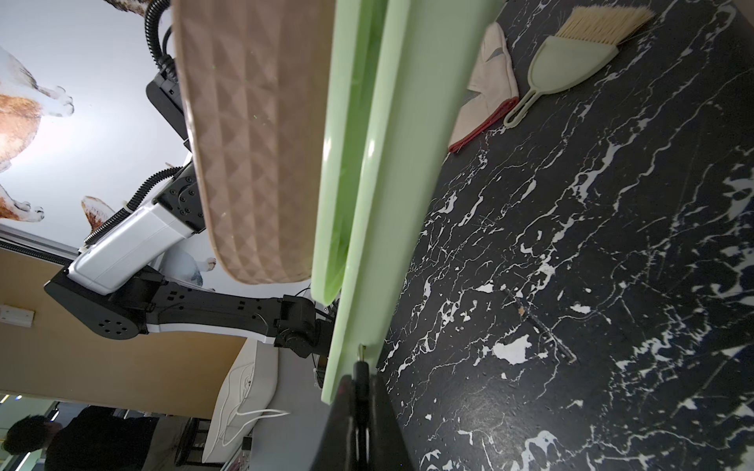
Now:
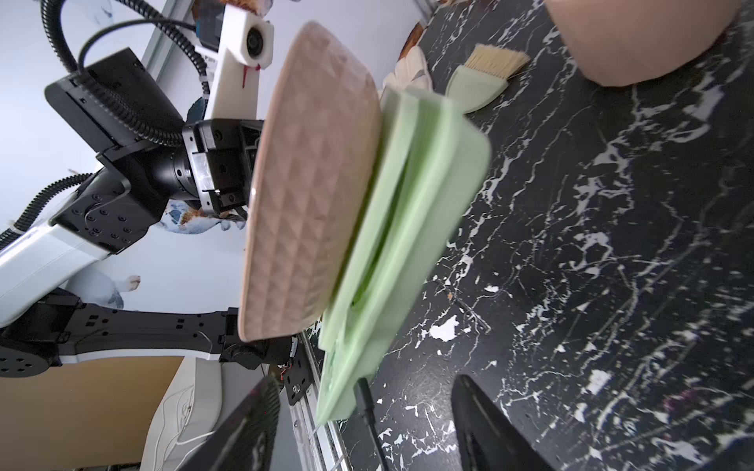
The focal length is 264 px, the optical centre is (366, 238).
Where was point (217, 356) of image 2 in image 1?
[272, 339]
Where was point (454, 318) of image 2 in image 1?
[525, 338]
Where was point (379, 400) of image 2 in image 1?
[428, 415]
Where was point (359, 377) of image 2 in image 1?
moved
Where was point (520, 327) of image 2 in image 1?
[621, 364]
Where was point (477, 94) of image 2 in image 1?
[571, 68]
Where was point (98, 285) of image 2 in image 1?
[184, 264]
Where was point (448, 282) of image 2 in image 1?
[520, 293]
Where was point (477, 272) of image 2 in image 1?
[561, 286]
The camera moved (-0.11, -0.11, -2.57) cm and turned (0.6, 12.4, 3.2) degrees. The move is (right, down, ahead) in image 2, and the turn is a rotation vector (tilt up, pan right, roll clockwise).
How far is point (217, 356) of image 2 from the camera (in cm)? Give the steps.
Same point in image 1: (272, 339)
Lens distortion: small, but non-square pixels can throw off triangulation
Depth ~ 41.8 cm
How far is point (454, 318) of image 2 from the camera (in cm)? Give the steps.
Same point in image 1: (525, 338)
Lens distortion: small
Without the rotation = (525, 338) rotated by (-0.6, -12.4, -3.2) degrees = (460, 325)
Shift in y = 325 - 318 = 7 px, too small to triangulate
Depth ~ 32.6 cm
